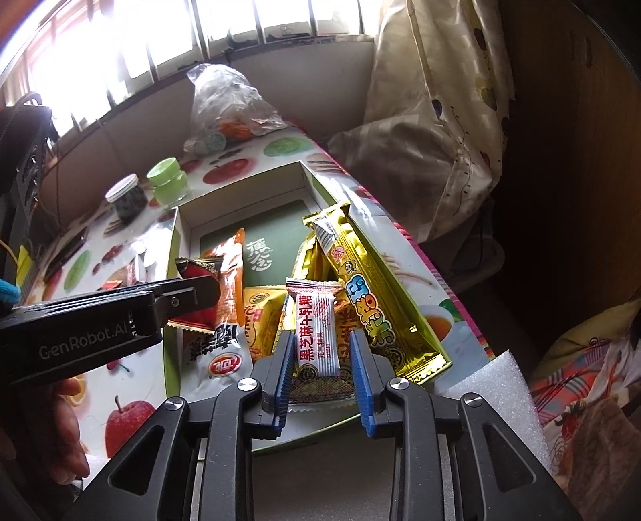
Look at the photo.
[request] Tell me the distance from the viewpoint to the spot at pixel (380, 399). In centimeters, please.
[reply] approximately 7.3 centimeters
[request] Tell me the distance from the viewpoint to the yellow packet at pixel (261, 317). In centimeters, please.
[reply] approximately 14.9 centimeters
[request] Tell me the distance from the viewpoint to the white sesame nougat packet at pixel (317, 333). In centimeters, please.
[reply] approximately 11.6 centimeters
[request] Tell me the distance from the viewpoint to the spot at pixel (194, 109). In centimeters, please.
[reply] approximately 36.8 centimeters
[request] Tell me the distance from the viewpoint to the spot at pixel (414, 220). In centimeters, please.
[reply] approximately 51.1 centimeters
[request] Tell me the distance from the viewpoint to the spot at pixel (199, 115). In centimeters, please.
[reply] approximately 37.5 centimeters
